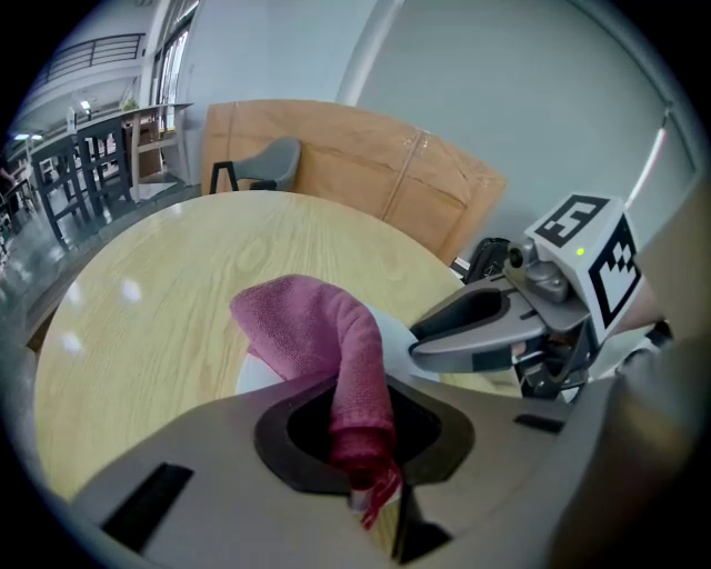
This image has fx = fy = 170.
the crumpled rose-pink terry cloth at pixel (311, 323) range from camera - 12.1 centimetres.
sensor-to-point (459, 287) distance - 29.5 centimetres.
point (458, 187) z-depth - 59.4 centimetres.
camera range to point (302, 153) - 74.1 centimetres.
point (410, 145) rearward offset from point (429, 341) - 44.1 centimetres.
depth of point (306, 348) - 11.3 centimetres.
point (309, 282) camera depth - 13.6 centimetres.
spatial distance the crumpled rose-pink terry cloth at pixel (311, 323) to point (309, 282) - 3.5 centimetres.
